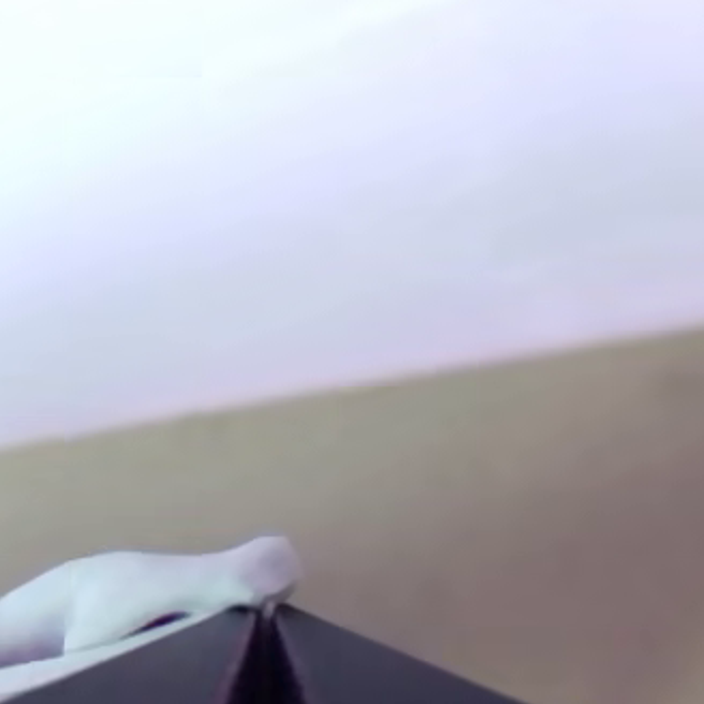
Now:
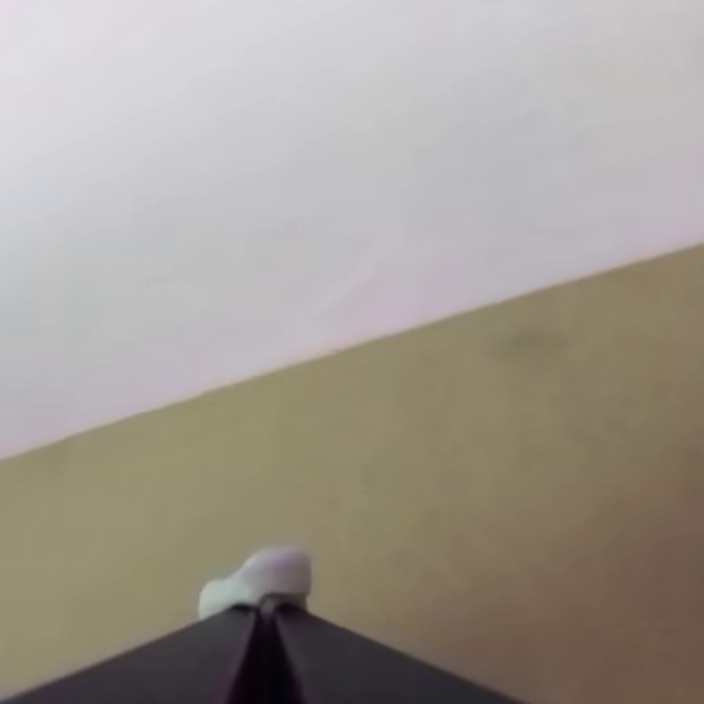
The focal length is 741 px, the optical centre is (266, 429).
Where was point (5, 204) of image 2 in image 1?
[175, 194]
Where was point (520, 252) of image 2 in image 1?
[659, 285]
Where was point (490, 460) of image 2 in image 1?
[625, 490]
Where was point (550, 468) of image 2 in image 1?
[676, 506]
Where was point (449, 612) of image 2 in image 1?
[585, 627]
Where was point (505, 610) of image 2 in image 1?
[631, 631]
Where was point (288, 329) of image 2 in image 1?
[439, 331]
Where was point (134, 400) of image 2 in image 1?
[280, 378]
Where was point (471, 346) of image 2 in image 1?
[610, 373]
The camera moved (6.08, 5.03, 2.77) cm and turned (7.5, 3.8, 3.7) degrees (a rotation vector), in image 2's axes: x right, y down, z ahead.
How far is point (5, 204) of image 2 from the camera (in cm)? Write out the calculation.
Match in image 1: (175, 194)
Lens distortion: too large to triangulate
Estimated depth ≈ 38.1 cm
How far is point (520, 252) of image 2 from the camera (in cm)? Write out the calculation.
Match in image 1: (659, 285)
Lens distortion: too large to triangulate
Estimated depth ≈ 37.6 cm
